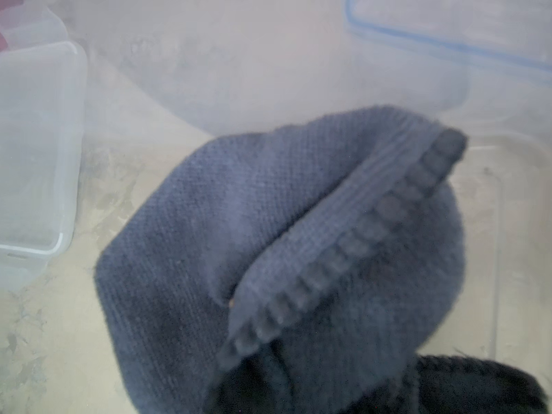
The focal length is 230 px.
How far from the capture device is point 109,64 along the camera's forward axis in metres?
0.271

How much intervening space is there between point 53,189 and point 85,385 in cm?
20.2

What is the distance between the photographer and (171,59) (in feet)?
0.791

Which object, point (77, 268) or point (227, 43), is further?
point (77, 268)

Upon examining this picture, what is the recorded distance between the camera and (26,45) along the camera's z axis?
12.82 inches

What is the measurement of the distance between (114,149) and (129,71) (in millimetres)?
80

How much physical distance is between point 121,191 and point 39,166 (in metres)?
0.135

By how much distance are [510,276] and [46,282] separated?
433 millimetres

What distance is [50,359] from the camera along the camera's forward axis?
0.269 m

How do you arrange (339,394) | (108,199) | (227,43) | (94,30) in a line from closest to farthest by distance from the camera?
(339,394)
(227,43)
(108,199)
(94,30)

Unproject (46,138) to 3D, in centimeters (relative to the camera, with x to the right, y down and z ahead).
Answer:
(-27.4, -7.7, 30.0)

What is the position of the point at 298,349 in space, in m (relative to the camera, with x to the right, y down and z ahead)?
(0.007, 0.039, 0.069)

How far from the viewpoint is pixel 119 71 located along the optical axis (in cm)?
26.5

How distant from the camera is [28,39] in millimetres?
325

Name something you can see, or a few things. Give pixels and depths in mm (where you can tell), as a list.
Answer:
- loose translucent lid (30, 154): 310 mm
- grey-blue cloth (288, 233)

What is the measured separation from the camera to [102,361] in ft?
0.808

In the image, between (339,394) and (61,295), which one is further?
(61,295)

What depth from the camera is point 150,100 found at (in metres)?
0.248
